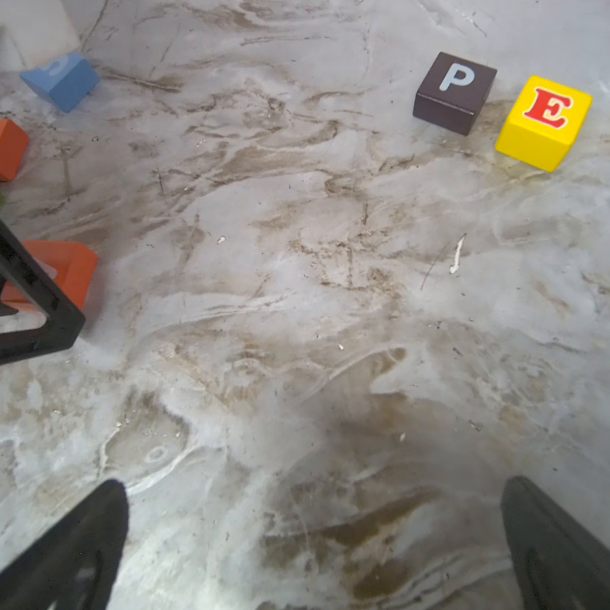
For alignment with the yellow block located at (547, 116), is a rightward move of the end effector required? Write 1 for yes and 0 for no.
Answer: 1
